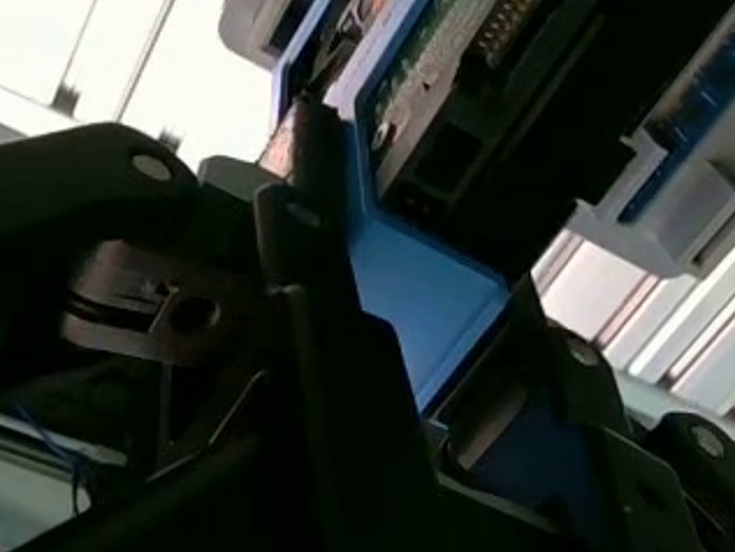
**distance camera the spot at (520, 309)
Give it in cm.**
about 13.2 cm

**In three-dimensional space, how far apart are the spot at (170, 504) and the spot at (708, 344) (cm)?**
about 36.4 cm

**Range to the spot at (708, 344) (cm)?**
about 40.0 cm

